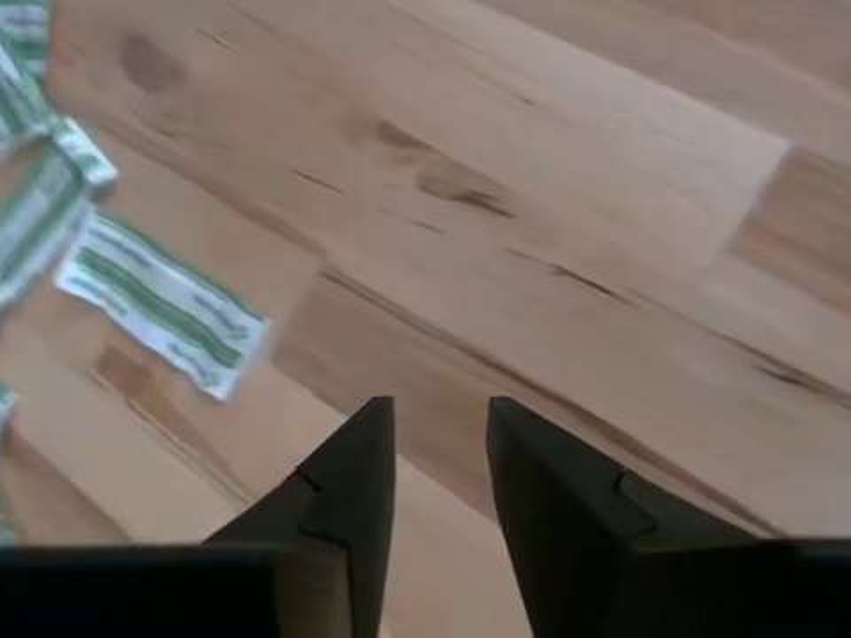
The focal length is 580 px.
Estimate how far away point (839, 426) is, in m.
0.144
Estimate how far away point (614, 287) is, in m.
0.161
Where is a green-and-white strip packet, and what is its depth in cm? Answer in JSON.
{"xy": [172, 307], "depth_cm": 20.8}
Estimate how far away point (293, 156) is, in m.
0.193
